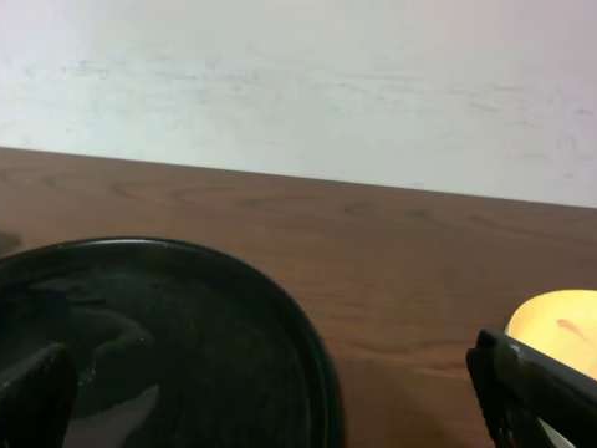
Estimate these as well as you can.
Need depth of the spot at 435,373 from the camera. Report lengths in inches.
12.3 in or so.

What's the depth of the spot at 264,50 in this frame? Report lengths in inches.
Estimated at 21.3 in.

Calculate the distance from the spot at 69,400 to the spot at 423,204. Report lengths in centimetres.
Straight line: 52.6 cm.

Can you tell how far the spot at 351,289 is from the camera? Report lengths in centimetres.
Its depth is about 39.3 cm.

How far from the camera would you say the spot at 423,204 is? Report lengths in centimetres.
Approximately 56.3 cm.

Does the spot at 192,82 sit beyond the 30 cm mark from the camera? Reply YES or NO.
YES

